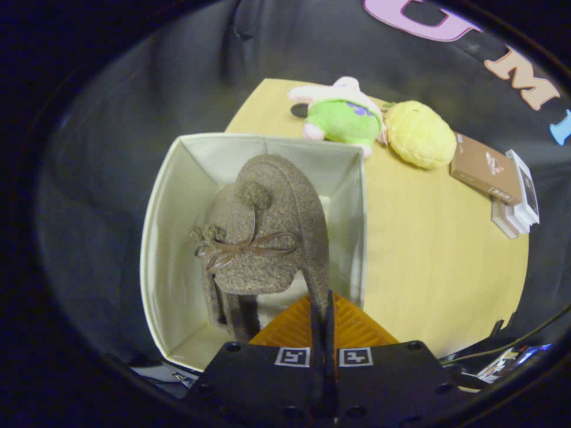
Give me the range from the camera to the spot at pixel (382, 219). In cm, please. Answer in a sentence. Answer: Seen from the camera, the spot at pixel (382, 219) lies at a depth of 33.0 centimeters.
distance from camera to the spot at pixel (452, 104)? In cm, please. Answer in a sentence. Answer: The depth of the spot at pixel (452, 104) is 39.4 centimeters.
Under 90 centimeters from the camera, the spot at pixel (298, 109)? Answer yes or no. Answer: yes
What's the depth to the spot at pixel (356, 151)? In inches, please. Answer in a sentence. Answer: In camera coordinates, the spot at pixel (356, 151) has a depth of 7.2 inches.
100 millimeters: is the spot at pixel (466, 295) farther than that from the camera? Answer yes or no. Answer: yes
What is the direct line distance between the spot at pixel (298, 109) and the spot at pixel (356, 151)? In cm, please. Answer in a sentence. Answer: The segment joining the spot at pixel (298, 109) and the spot at pixel (356, 151) has a length of 32.0 centimeters.
